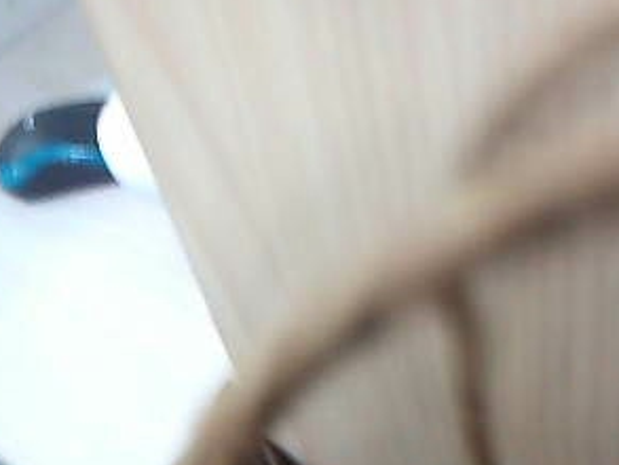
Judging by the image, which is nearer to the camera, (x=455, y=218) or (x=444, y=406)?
(x=455, y=218)

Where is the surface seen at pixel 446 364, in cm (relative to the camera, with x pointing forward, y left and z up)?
(10.8, -1.5, -1.5)

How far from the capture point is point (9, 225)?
1.745 ft

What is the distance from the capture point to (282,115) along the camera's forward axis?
3.78 inches

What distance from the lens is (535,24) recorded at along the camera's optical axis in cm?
6.9

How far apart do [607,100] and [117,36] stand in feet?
0.190

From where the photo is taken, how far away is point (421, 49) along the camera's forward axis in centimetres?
7.8

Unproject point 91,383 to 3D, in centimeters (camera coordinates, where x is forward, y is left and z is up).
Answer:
(42.7, 9.8, -6.8)

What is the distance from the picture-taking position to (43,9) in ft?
2.279

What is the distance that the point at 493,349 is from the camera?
0.326 feet

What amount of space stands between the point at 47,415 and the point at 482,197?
37.3 centimetres

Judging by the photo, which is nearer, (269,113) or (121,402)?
(269,113)

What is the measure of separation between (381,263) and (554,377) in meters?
0.020

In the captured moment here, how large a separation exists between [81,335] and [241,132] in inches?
14.52

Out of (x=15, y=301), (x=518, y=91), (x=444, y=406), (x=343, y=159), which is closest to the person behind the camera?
(x=518, y=91)

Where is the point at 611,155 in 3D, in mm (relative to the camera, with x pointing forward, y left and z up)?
(71, -22, 5)

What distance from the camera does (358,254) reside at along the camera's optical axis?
10.0cm

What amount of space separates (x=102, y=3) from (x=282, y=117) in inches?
0.99

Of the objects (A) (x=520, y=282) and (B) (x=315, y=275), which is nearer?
(A) (x=520, y=282)

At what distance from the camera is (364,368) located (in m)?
0.123

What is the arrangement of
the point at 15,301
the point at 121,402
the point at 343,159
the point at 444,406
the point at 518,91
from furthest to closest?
1. the point at 15,301
2. the point at 121,402
3. the point at 444,406
4. the point at 343,159
5. the point at 518,91

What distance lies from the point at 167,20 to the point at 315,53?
0.020m

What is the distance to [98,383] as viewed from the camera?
0.425 meters
